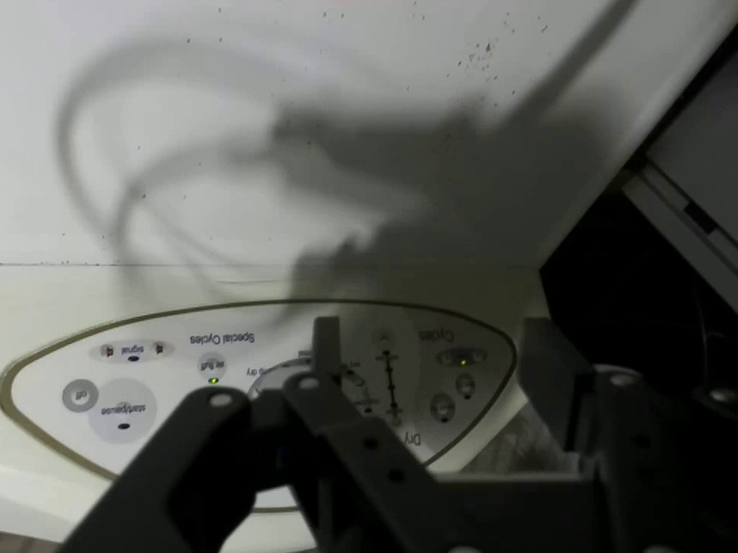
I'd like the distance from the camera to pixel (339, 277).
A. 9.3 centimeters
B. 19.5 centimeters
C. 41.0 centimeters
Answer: C
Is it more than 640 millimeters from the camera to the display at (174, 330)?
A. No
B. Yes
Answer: A
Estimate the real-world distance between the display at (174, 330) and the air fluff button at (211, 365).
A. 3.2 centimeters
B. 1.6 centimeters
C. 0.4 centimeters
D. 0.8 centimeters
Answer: A
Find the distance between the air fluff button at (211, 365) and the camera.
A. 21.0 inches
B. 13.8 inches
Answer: B
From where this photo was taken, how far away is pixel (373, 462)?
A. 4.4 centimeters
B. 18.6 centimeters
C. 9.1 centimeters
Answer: C
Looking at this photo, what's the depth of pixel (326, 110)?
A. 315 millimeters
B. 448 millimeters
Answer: A
